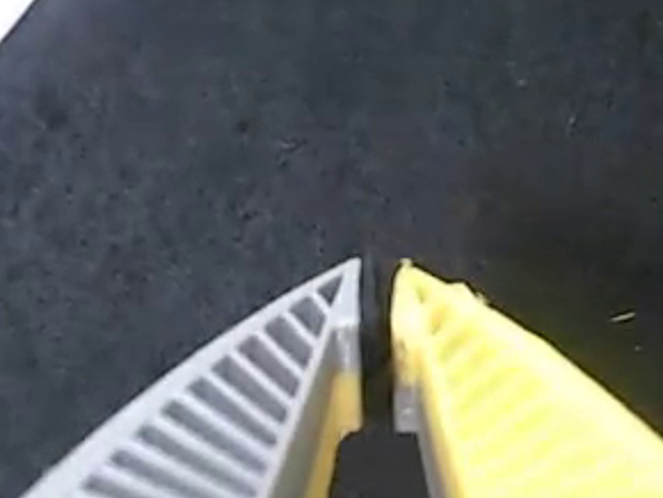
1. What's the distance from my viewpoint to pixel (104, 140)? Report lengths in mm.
Looks like 158 millimetres.
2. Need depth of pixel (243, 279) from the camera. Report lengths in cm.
Somewhere near 15.7 centimetres.
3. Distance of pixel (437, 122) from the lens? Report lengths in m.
I'd estimate 0.148 metres.
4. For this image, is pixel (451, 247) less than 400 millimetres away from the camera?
Yes
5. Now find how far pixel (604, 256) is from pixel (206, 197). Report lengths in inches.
My estimate is 2.3 inches.
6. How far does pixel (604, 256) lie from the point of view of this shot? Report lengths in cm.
I'd estimate 14.7 centimetres.
